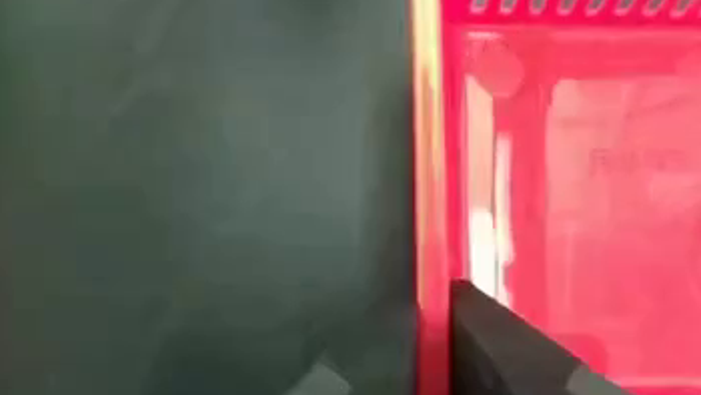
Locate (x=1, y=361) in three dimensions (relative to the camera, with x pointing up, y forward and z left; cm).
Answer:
(-4.0, 16.0, 8.5)

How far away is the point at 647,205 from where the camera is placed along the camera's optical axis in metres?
0.161

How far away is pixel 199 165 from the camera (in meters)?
0.167

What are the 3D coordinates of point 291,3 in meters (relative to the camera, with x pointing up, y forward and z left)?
(0.052, 0.173, 0.016)

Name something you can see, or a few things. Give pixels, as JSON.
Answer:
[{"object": "red basket", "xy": [425, 231]}]

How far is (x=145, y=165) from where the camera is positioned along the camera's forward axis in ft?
0.547

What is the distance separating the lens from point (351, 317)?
0.526 feet

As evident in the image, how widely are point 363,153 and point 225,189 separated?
0.036m

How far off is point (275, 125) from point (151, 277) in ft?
0.161

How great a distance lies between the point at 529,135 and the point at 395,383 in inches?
4.28

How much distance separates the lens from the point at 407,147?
166 mm

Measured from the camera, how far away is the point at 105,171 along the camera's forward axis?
0.547 ft

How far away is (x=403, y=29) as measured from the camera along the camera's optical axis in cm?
17.1

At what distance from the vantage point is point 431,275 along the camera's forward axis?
0.300 feet

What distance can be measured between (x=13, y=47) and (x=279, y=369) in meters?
0.109
